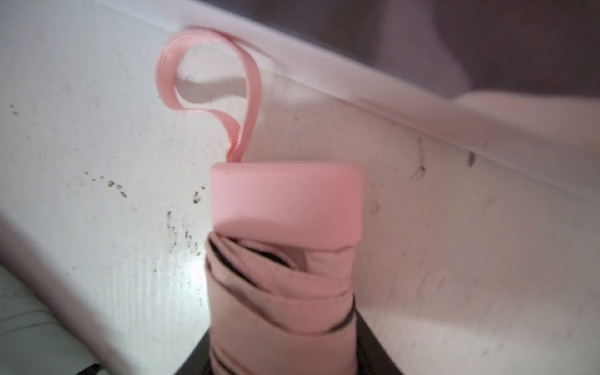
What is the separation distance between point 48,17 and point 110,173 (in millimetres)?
69

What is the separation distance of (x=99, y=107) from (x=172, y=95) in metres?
0.041

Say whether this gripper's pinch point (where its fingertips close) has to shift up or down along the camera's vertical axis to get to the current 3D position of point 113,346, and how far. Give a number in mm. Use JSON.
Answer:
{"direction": "down", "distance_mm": 43}

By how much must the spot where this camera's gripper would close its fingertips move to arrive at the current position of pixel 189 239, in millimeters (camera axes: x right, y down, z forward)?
(-51, -26, 11)

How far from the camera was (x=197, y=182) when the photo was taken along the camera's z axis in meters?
0.099

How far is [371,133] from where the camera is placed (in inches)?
3.24

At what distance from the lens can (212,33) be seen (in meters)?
0.076

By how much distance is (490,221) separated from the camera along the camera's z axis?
0.267 ft

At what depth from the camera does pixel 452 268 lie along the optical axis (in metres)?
0.088

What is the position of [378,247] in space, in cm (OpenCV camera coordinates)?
(3.8, 2.5, 9.1)

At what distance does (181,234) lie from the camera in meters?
0.107

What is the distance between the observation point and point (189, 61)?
8.8 cm

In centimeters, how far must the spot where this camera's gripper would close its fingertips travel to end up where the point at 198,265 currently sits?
5.2

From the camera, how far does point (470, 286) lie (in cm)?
8.8

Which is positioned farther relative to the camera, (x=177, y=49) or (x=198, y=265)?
(x=198, y=265)

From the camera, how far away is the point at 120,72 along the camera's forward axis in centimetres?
9.4

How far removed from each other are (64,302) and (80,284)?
21 mm

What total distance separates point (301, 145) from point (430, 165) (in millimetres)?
51

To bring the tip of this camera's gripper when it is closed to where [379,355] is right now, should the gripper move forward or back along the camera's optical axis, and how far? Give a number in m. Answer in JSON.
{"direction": "back", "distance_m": 0.032}

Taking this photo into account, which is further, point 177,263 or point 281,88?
point 177,263

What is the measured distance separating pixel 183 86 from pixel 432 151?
0.342 ft

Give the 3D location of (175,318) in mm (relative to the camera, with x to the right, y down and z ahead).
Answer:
(-65, 69, 119)

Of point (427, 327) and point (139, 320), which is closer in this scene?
point (427, 327)

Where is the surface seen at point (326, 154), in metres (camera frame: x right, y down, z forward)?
(0.015, -0.012, 0.087)

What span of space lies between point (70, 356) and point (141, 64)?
16.0 centimetres
